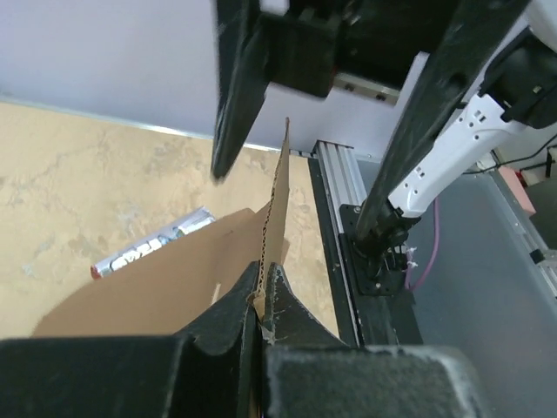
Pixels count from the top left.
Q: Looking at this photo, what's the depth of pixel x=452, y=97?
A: It's about 14.4 cm away.
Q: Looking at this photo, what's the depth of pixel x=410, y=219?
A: It's about 54.2 cm away.
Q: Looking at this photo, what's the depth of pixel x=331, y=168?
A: It's about 78.3 cm away.
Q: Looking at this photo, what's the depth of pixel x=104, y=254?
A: It's about 49.7 cm away.
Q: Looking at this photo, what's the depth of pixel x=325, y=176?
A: It's about 76.5 cm away.
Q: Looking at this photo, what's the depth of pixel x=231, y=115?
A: It's about 17.0 cm away.
